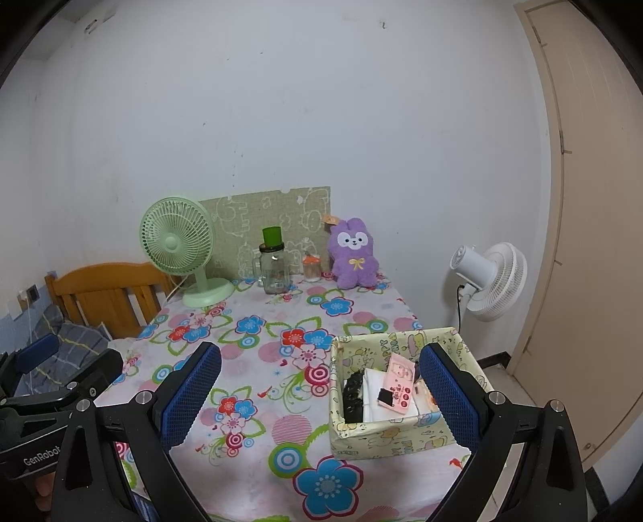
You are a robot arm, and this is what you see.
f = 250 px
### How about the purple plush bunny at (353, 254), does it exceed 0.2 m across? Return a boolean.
False

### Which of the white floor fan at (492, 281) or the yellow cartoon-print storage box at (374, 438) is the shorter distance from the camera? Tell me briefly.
The yellow cartoon-print storage box sits closer.

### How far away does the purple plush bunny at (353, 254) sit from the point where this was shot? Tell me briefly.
It's about 0.699 m away.

